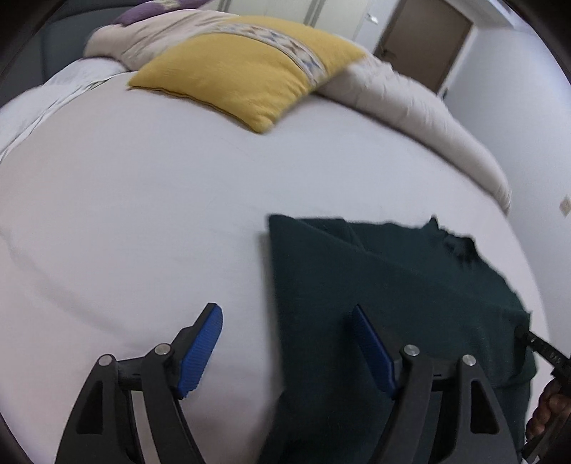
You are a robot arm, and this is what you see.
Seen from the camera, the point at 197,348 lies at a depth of 7.9 centimetres.
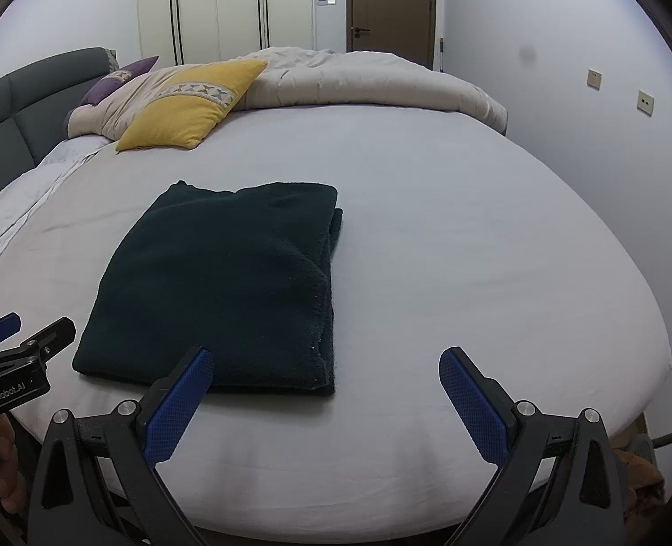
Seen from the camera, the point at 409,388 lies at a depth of 18.3 centimetres.
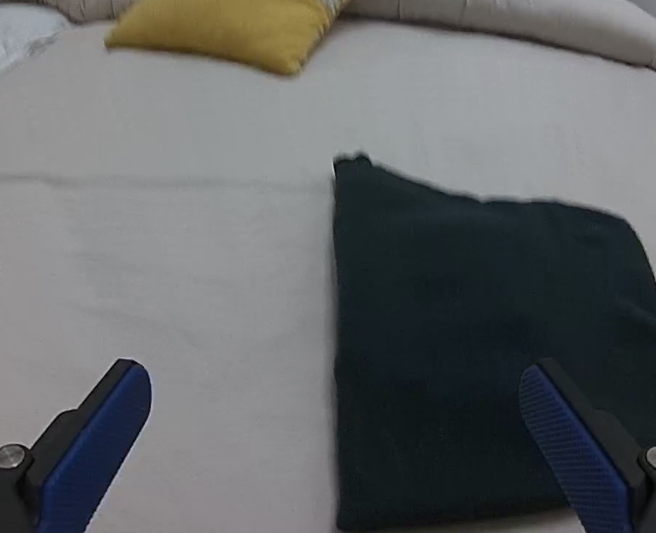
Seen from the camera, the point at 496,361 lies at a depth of 23.0 centimetres.
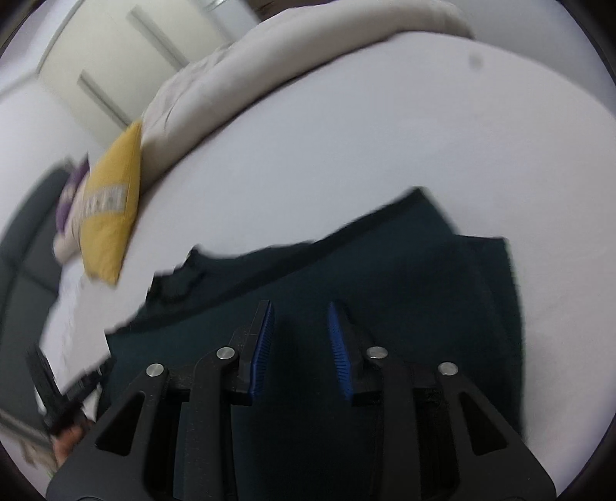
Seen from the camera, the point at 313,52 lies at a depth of 35.2 centimetres.
